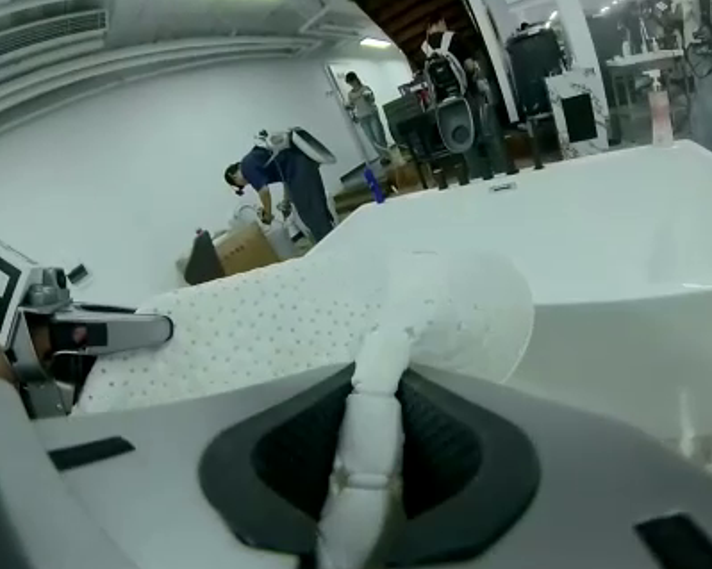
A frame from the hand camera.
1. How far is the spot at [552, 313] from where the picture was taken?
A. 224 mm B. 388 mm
B. 388 mm
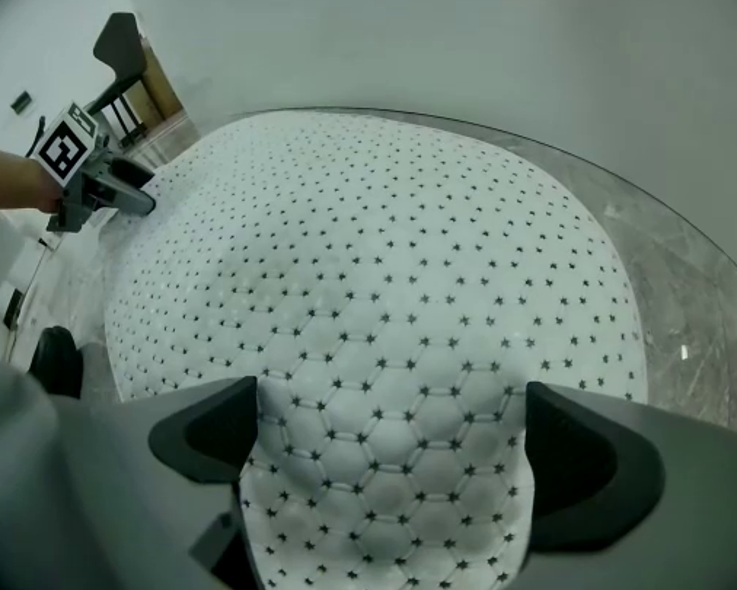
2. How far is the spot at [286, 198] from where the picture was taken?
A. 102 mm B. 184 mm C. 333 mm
B. 184 mm
